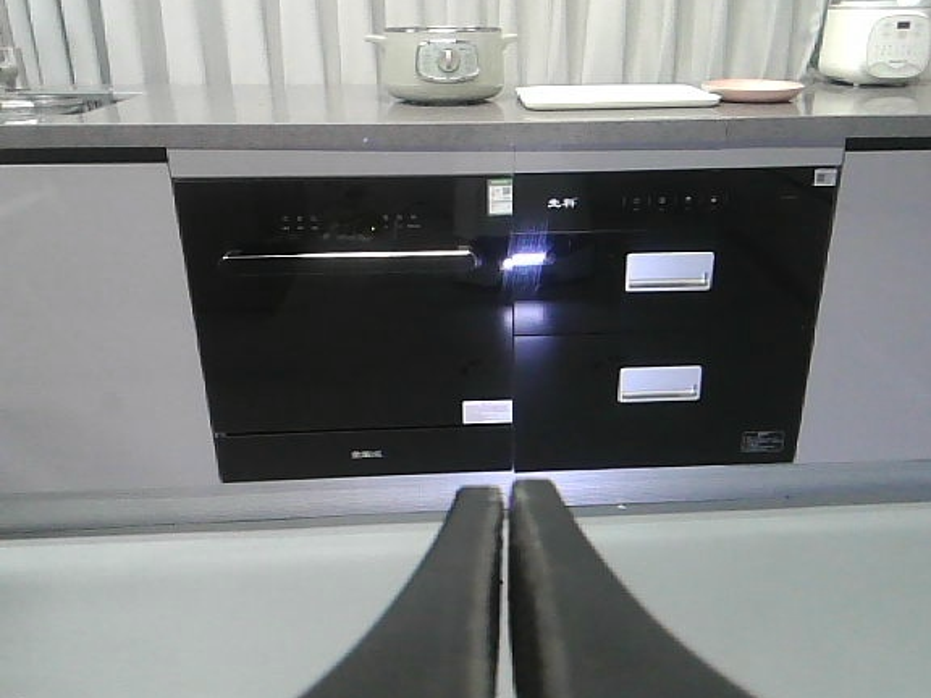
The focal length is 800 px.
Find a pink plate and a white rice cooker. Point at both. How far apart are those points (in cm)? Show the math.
Pink plate: pixel (734, 89), depth ≈ 155.2 cm
White rice cooker: pixel (432, 65), depth ≈ 149.1 cm
Offset in the image plane ≈ 58.0 cm
Depth offset = 155.2 - 149.1 = 6.1 cm
Distance = √(offset in the image plane² + depth offset²) = √(58.0² + 6.1²) = 58.3 cm
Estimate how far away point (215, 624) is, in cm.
140.1
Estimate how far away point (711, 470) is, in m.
1.69
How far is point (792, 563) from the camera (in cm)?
154.4
